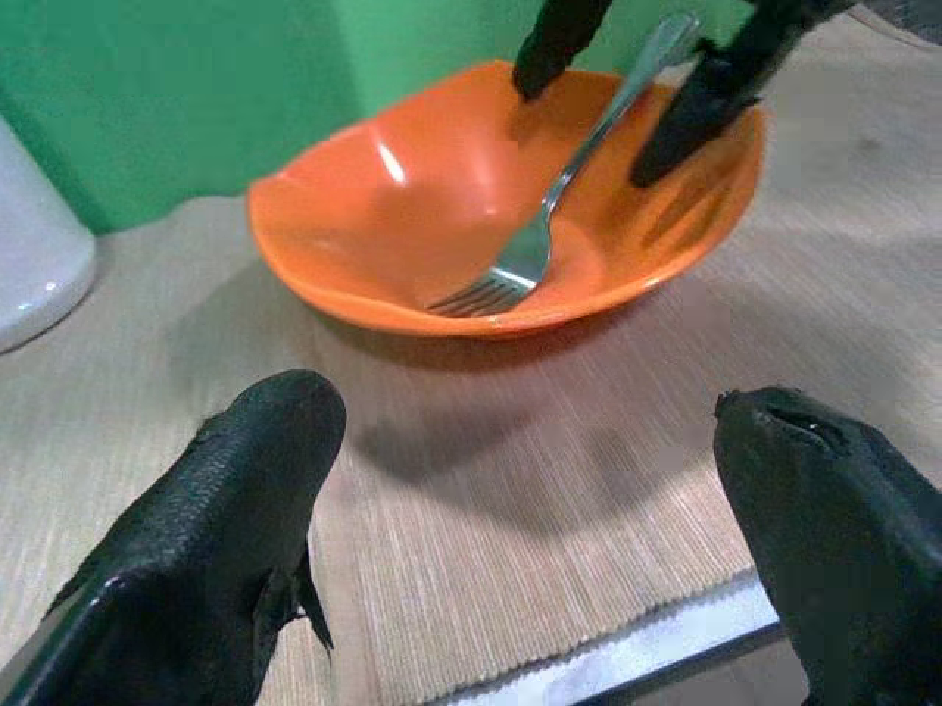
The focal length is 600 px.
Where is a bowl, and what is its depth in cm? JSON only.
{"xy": [398, 209], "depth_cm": 28.9}
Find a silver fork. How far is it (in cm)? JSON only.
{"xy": [518, 268], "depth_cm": 25.5}
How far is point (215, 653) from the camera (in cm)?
6.4
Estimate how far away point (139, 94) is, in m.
0.324
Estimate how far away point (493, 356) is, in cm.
23.1
